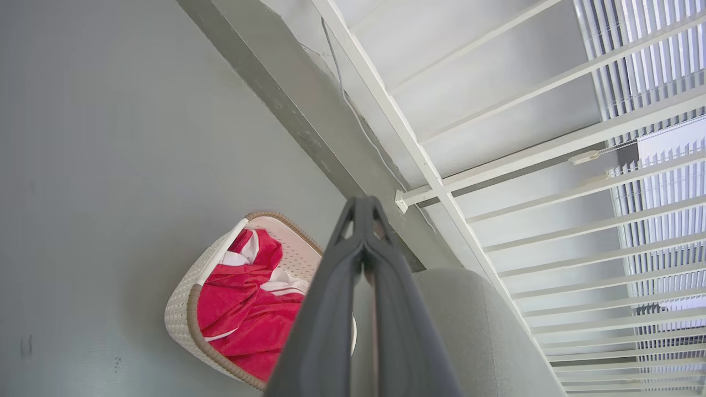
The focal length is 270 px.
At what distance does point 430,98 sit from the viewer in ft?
3.23

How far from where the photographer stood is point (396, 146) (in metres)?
1.11

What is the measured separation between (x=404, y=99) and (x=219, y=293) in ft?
2.87

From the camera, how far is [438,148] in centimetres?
110.8

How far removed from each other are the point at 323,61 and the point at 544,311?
4.815ft

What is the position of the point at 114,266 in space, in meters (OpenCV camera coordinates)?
(-0.329, 0.107, 0.361)

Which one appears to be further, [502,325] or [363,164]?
[363,164]

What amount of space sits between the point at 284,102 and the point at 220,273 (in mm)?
467

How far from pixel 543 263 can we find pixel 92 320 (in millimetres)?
1436

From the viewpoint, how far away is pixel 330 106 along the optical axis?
85.9 cm

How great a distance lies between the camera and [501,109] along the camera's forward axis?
2.389ft

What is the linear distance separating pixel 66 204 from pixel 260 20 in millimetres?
619

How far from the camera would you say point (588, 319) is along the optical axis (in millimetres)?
1207

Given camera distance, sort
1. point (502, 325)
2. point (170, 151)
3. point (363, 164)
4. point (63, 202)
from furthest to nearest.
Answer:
point (363, 164) → point (502, 325) → point (170, 151) → point (63, 202)

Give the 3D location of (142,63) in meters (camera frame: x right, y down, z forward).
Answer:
(-0.388, -0.234, 0.484)

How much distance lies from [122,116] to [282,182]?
334mm

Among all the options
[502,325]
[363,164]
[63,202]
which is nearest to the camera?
[63,202]

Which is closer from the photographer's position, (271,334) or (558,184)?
(271,334)

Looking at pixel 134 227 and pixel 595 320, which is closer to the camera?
pixel 134 227

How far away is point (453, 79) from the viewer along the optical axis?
92.6cm

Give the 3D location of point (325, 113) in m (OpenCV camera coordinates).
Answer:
(-0.080, -0.232, 0.820)

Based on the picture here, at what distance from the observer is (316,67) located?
87.4cm

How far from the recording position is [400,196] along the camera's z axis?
102.1cm
